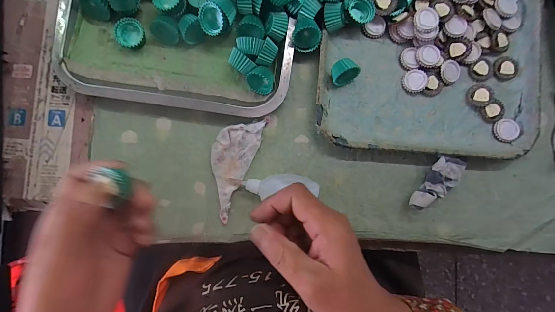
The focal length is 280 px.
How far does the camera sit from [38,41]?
328 millimetres

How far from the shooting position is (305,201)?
22.7 centimetres

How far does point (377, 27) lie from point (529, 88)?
0.629ft

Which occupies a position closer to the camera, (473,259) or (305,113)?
(305,113)

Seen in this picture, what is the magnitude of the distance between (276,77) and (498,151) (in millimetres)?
271

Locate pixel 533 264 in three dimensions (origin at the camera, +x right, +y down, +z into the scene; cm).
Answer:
(98.4, 41.6, 106.3)

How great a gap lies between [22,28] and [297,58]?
329mm

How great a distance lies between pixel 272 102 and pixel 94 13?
23.1 centimetres

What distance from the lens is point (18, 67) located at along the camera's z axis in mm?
325

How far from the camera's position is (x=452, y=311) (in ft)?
0.852

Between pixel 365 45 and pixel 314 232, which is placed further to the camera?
pixel 365 45

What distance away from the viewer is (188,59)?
1.085ft

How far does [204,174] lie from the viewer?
12.78 inches

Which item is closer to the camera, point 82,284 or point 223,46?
point 82,284

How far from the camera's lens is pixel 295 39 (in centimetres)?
32.2

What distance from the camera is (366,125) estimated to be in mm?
329

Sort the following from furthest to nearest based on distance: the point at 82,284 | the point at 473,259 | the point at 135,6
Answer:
the point at 473,259 → the point at 135,6 → the point at 82,284

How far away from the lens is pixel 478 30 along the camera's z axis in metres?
0.327

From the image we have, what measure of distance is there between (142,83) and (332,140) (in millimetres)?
232

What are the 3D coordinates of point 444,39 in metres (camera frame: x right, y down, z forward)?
(0.199, -0.139, 0.329)

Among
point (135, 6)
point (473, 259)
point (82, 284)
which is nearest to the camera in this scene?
point (82, 284)

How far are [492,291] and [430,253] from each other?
285mm

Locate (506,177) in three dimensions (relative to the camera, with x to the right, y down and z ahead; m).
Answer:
(0.276, 0.026, 0.333)
